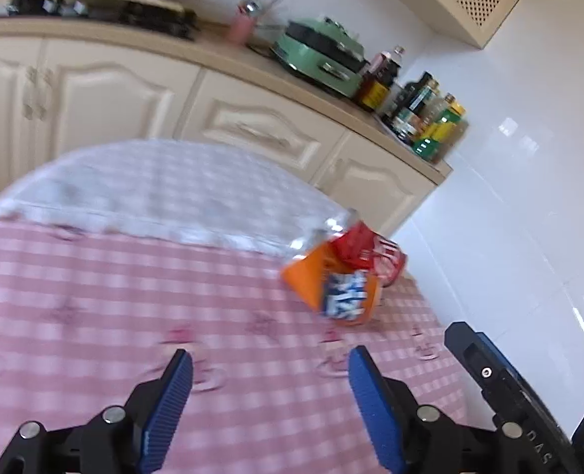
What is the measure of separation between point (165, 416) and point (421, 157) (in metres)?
1.05

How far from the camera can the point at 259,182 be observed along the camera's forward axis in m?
0.41

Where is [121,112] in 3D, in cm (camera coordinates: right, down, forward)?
(-40.2, -31.8, 62.2)

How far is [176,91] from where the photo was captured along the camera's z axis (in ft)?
2.06

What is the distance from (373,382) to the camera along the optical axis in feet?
0.29

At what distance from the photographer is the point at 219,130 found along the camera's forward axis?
72.8 cm

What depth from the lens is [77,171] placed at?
25.9cm

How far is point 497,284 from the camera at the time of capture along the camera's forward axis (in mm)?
728

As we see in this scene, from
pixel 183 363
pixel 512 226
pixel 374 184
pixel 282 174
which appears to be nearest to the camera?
pixel 183 363

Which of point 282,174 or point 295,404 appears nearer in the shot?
point 295,404

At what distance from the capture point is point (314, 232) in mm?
386

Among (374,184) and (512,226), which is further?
(374,184)

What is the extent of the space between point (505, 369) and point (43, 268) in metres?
0.31

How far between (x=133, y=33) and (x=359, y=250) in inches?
25.26

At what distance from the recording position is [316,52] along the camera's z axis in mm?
752

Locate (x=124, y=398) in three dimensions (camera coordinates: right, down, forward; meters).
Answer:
(-0.103, 0.097, 0.149)

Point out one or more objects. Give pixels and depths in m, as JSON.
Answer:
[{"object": "table", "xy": [67, 292], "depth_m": 0.175}]

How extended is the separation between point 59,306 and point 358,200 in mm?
915
